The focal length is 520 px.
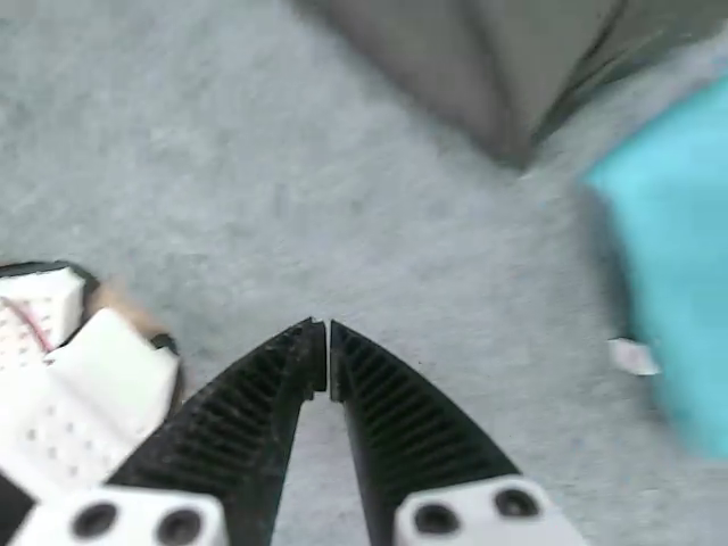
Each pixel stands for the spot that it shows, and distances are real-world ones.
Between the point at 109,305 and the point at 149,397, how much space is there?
0.148ft

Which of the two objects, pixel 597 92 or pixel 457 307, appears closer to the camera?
pixel 597 92

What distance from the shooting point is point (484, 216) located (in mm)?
211

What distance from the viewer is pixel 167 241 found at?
217mm

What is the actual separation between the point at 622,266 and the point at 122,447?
0.218m

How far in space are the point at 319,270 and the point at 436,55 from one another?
0.316ft

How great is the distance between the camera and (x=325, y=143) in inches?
7.81

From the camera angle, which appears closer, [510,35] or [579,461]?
[510,35]

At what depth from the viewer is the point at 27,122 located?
0.196 metres

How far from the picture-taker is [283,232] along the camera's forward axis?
0.215 m

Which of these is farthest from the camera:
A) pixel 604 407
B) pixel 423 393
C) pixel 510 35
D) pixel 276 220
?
pixel 604 407

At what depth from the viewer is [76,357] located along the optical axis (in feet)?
0.666

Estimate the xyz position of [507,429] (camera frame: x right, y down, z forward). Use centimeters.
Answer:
(7.6, 8.2, 26.2)

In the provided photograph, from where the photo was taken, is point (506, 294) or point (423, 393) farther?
point (506, 294)

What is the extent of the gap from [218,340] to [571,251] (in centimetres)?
16.1

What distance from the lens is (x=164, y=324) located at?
236 millimetres

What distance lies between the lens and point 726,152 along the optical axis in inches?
6.95

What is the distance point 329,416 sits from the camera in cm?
25.8

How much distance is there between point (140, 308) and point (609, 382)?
22.1 centimetres

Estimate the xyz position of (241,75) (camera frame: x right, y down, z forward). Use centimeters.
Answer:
(-4.2, -7.0, 18.8)

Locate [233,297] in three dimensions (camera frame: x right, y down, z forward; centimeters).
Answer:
(-5.5, 1.3, 22.9)

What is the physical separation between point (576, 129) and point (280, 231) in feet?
0.400

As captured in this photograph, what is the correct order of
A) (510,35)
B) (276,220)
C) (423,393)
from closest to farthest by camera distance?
(423,393), (510,35), (276,220)
